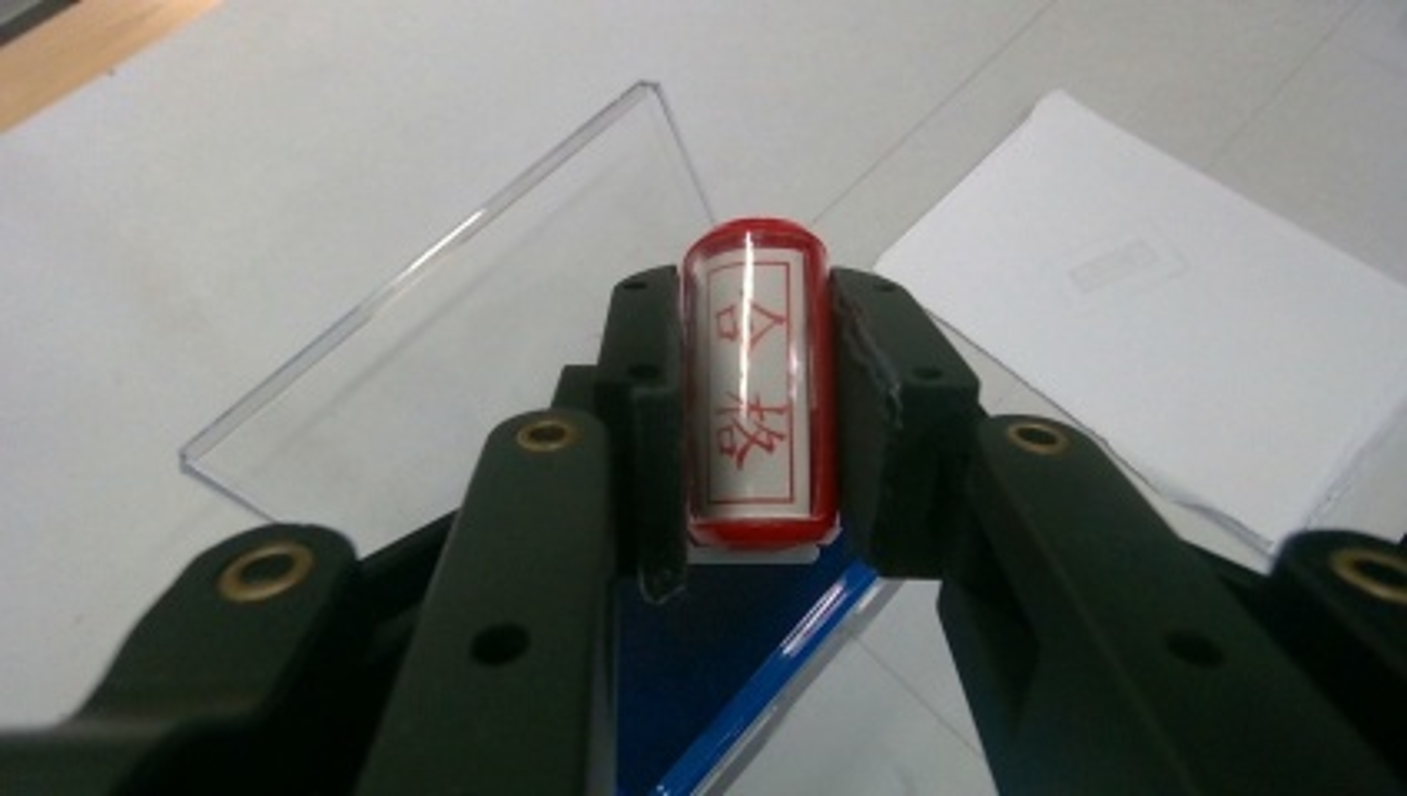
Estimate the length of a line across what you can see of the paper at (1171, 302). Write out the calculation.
Real size ~ 15.1 cm
Opposite edges: (989, 159), (1362, 453)
Size in the image = sqrt((1362 - 989)**2 + (453 - 159)**2) = 475 px
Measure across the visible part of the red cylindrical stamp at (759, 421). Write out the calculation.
Real size ~ 4.8 cm
Opposite edges: (754, 220), (763, 544)
Size in the image = sqrt((763 - 754)**2 + (544 - 220)**2) = 324 px
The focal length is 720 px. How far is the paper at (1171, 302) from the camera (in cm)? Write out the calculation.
Depth = focal length * real size / size in the image = 720 * 15.1 / 475 = 22.9 cm
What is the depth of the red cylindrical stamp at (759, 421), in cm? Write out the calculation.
Depth = focal length * real size / size in the image = 720 * 4.8 / 324 = 10.7 cm
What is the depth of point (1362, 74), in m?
0.276
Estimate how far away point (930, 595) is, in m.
0.211
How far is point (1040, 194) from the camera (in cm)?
26.3
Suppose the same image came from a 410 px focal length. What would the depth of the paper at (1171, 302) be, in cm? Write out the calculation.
Depth = focal length * real size / size in the image = 410 * 15.1 / 475 = 13.0 cm
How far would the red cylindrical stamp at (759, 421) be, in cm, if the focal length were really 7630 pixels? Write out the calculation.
Depth = focal length * real size / size in the image = 7630 * 4.8 / 324 = 113.0 cm
